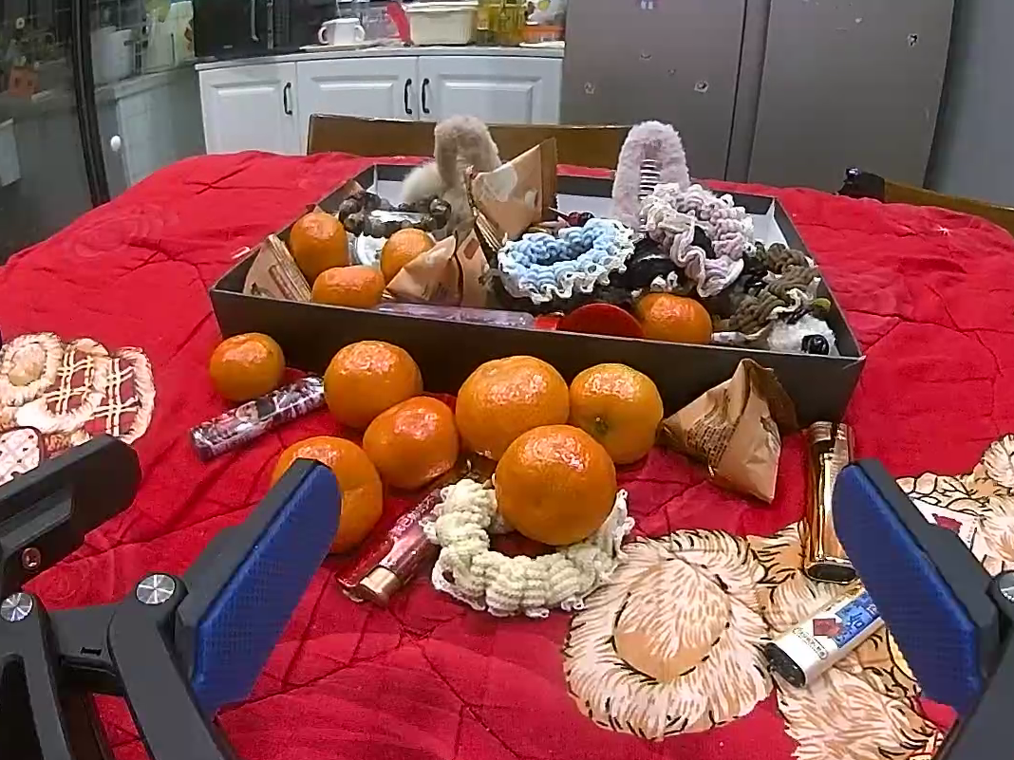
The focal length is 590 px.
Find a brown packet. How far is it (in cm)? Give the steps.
Position in the image: (731, 426)
Edge pixels: (710, 470), (778, 379)
Apparent size = √((778 - 710)² + (470 - 379)²) = 114 px
Physical size ≈ 4.3 cm
Depth = focal length × physical size / apparent size = 590 × 4.3 / 114 = 22.3 cm
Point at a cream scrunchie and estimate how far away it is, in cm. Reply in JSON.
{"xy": [489, 580], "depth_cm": 16.0}
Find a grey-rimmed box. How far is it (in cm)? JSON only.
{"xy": [309, 331], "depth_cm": 25.0}
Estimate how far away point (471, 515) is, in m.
0.176
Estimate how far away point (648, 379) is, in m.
0.226
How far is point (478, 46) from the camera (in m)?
1.620
